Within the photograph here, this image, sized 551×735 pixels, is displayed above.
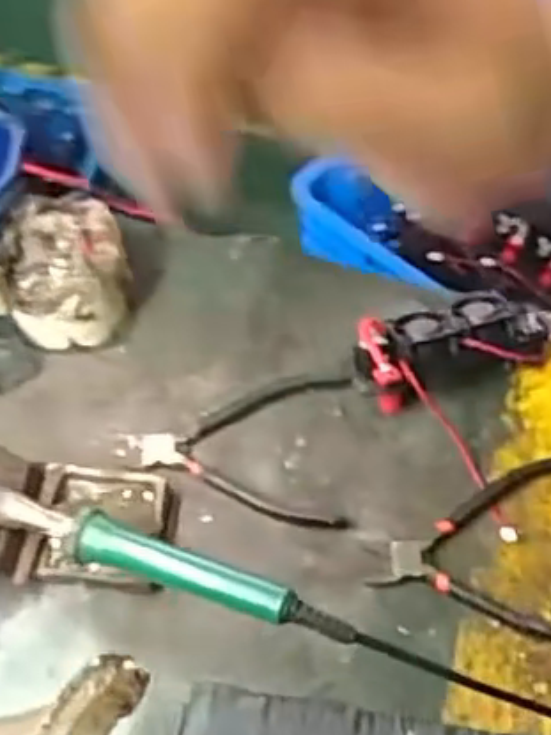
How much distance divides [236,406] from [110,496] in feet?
0.340

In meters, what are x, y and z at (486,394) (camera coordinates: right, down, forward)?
(0.140, 0.019, 0.715)

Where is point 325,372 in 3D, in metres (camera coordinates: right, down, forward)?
(0.033, 0.006, 0.726)

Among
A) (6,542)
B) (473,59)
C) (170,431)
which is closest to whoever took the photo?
(473,59)

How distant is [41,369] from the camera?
0.726 m

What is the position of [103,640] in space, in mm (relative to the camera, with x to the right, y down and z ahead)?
(-103, 163, 633)

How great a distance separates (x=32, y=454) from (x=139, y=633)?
0.137 m

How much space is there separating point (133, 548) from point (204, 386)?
0.177 m

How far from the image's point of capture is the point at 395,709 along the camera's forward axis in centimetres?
60.3

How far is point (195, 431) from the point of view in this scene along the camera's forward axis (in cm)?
70.1

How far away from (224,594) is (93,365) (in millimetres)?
226

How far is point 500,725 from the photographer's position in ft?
1.965

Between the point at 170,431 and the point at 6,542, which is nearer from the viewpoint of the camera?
the point at 6,542

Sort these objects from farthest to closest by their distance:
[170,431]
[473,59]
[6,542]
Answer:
[170,431]
[6,542]
[473,59]

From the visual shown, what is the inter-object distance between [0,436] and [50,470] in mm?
51

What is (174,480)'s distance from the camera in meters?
0.678

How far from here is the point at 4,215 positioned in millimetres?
728

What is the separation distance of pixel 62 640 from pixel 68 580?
0.119 feet

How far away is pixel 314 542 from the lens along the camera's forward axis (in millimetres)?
661

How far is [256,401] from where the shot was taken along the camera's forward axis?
71.4cm

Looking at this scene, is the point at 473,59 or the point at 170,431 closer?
the point at 473,59

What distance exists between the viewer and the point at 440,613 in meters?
0.636

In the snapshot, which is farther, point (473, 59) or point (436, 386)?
point (436, 386)
